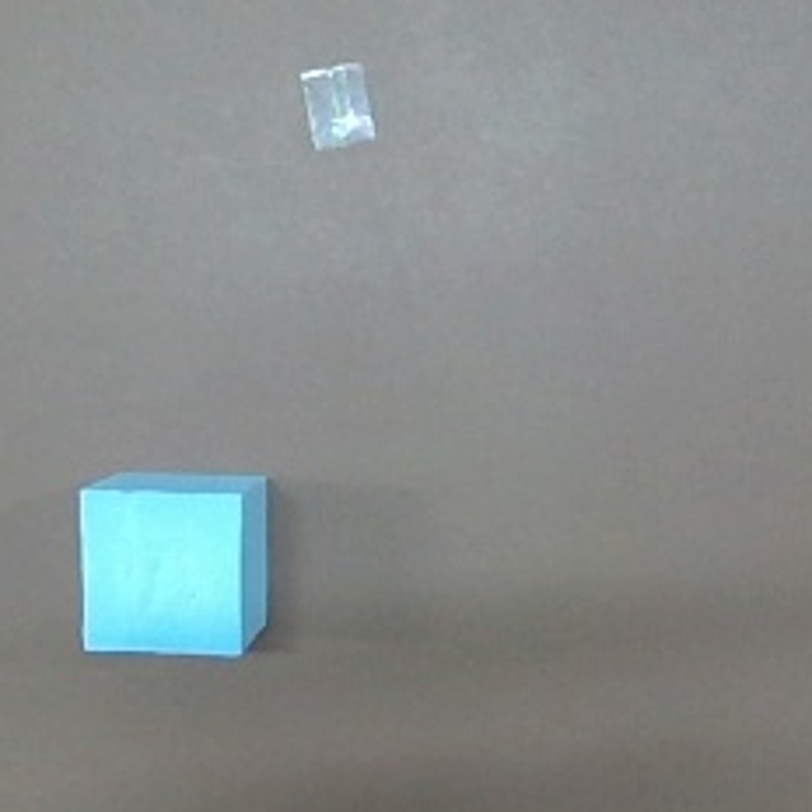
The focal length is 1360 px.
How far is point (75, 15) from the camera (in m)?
0.521
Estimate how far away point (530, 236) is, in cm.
53.2
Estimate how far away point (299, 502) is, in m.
0.553
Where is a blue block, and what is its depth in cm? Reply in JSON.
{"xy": [173, 565], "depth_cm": 49.6}
